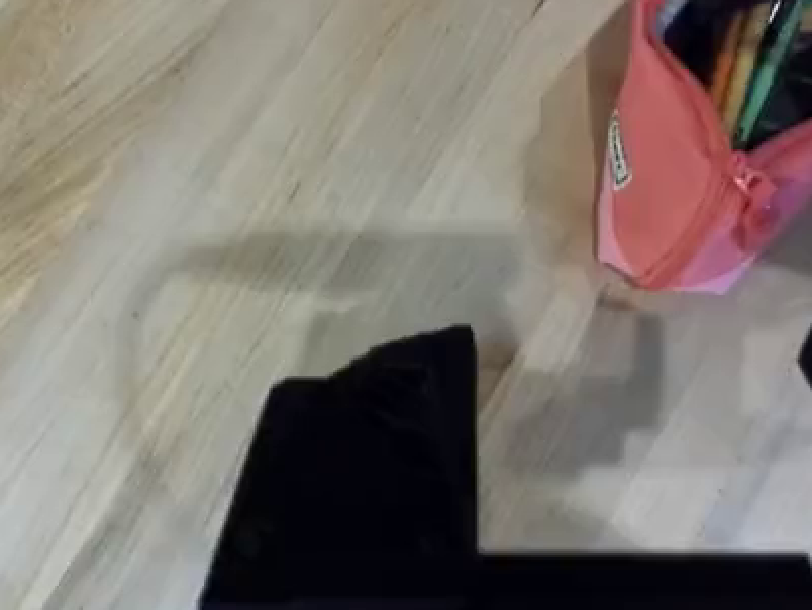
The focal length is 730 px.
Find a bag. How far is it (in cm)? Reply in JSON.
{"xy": [701, 198], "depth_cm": 32.8}
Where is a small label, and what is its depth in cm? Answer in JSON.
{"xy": [621, 168], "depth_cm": 38.0}
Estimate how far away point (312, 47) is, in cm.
39.2
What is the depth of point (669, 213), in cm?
34.6
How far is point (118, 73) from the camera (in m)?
0.380
